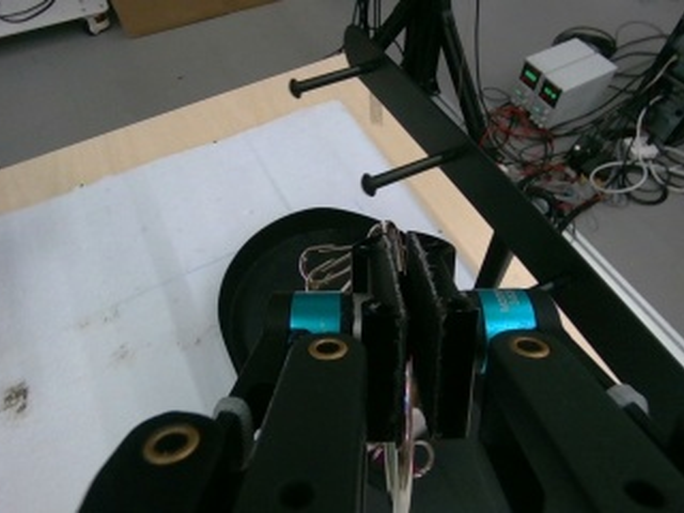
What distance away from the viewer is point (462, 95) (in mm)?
1281

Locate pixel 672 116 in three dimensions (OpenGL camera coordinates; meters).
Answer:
(0.940, 0.399, -1.295)

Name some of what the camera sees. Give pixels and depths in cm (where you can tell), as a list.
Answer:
- tray (255, 283): 36.7 cm
- wire rings (325, 263)

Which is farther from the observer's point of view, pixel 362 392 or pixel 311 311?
pixel 311 311

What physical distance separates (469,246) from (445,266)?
0.314 meters

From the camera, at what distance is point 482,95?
1532 mm

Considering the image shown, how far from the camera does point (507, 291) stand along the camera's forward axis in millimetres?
86

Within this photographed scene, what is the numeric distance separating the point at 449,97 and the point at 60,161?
1238mm

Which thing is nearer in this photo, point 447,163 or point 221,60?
point 447,163

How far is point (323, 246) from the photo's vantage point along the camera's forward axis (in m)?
0.381

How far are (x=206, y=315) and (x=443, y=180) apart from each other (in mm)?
244

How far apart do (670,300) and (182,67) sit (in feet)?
5.227

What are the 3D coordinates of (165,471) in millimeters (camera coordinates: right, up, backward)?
(-19, -23, -50)

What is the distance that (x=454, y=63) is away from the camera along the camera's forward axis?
126.7cm

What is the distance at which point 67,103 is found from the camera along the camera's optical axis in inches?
58.47

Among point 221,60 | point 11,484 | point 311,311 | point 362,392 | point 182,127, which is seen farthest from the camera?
point 221,60

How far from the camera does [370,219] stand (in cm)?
36.1

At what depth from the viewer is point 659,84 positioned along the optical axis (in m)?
1.293
